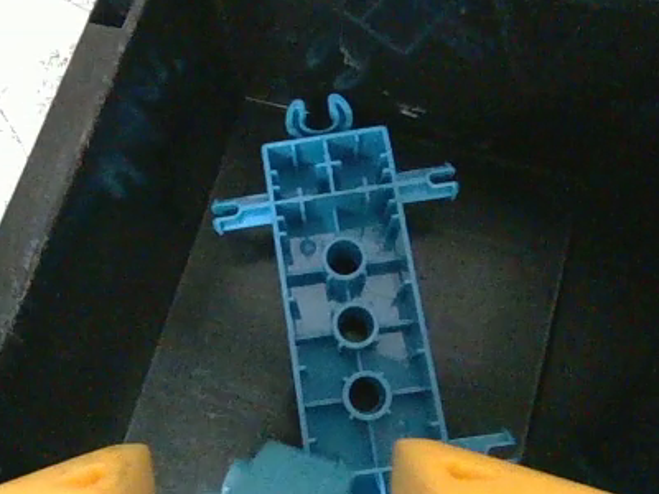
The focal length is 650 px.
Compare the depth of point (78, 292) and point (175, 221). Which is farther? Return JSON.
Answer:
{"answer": "point (175, 221)"}
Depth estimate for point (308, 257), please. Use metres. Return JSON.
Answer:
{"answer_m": 0.160}
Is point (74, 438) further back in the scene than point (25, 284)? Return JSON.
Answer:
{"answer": true}
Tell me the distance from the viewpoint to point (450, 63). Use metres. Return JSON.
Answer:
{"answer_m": 0.144}
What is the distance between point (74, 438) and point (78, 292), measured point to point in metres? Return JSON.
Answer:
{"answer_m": 0.037}
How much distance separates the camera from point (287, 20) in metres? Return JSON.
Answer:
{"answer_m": 0.143}
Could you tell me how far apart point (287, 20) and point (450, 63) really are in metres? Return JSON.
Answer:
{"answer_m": 0.037}
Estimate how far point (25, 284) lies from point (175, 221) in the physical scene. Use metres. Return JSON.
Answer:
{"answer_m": 0.062}
